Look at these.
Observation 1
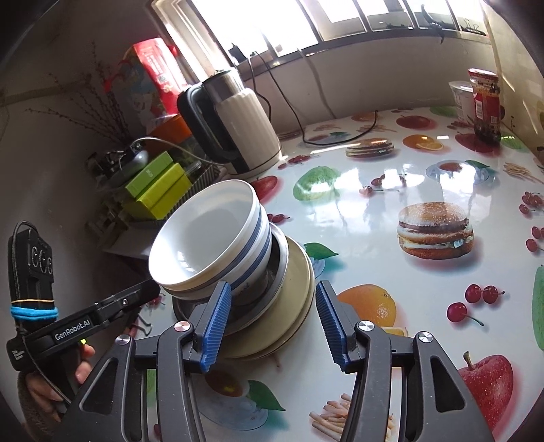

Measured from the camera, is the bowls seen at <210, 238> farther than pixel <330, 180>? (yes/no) No.
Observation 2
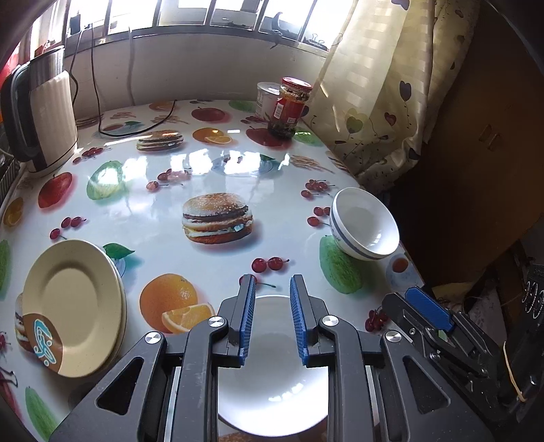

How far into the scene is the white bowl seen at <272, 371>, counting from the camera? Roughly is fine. 17cm.
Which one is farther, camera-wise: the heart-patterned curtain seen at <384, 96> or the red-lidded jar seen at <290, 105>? The heart-patterned curtain.
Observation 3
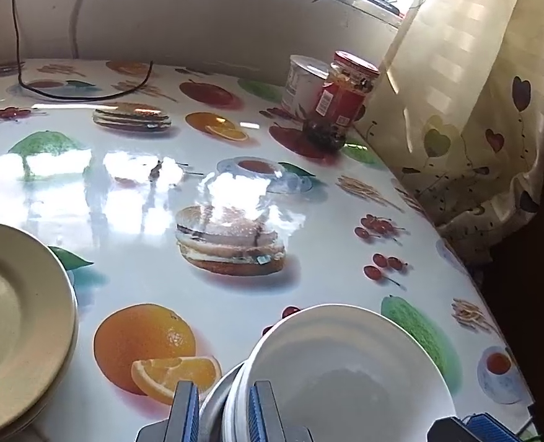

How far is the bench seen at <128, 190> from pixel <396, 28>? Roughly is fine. 67cm.
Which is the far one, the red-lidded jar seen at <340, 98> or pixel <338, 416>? The red-lidded jar seen at <340, 98>.
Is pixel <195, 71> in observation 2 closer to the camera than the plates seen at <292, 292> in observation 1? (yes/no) No.
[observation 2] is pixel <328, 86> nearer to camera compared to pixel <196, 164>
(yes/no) No.
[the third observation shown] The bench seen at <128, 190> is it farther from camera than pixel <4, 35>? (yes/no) No.
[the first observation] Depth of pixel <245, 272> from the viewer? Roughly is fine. 14cm.
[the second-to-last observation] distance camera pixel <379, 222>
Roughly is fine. 29cm.
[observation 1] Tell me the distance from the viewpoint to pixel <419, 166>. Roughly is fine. 25cm.
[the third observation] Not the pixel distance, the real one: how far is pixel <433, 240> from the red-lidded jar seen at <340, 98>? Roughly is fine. 22cm.
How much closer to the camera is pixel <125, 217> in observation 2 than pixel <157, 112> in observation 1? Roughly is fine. 27cm.
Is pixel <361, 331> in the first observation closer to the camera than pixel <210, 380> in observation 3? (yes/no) Yes.
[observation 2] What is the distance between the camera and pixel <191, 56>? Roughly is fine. 38cm.
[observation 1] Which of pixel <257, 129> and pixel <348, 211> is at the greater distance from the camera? Pixel <257, 129>.
